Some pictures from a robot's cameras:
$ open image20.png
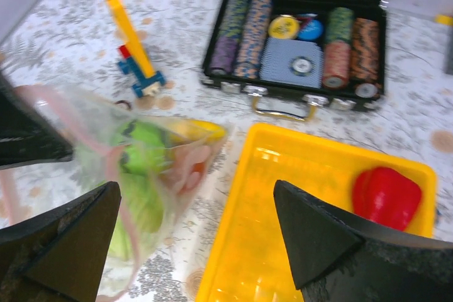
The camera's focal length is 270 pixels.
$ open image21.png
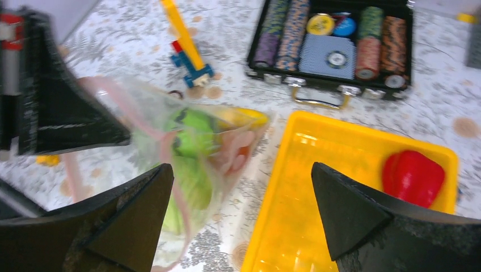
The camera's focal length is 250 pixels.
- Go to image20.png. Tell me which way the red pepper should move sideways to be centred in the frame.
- left
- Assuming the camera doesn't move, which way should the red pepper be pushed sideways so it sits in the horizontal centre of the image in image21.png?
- left
